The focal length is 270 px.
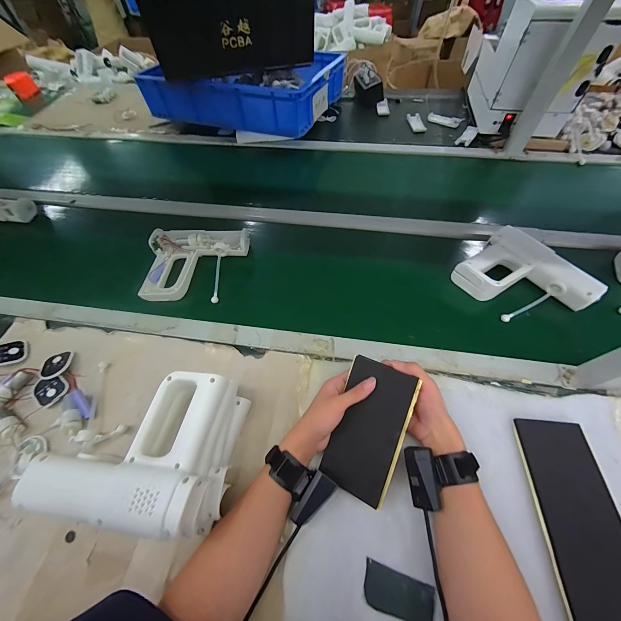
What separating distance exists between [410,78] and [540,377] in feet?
6.014

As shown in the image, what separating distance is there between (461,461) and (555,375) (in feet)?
0.838

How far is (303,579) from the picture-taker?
342mm

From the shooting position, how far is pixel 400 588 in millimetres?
334

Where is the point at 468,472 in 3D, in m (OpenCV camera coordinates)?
(0.207, 0.211, 0.352)

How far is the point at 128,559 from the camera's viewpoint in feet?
1.174

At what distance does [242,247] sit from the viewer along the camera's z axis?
600mm

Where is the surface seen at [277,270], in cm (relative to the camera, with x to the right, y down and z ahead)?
(-7.4, -9.1, 61.7)

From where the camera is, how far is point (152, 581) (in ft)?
1.127

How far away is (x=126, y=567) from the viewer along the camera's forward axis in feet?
1.160

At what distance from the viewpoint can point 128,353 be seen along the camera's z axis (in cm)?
50.9

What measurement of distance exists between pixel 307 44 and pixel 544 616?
51.55 inches

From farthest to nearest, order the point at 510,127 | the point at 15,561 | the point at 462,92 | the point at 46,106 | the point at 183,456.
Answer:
the point at 46,106 → the point at 462,92 → the point at 510,127 → the point at 15,561 → the point at 183,456

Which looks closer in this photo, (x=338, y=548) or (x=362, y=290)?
(x=338, y=548)

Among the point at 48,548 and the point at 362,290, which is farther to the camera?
the point at 362,290

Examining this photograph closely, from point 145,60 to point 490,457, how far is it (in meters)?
2.378

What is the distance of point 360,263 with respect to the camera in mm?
691

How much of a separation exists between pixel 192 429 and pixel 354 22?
7.763ft

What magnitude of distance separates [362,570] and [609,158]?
3.876 ft

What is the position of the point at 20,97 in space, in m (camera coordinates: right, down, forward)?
(-1.169, -0.858, 1.089)

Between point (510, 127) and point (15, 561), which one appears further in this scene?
point (510, 127)

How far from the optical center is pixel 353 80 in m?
1.015

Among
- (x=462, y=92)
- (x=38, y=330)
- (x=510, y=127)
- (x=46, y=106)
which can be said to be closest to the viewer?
(x=38, y=330)
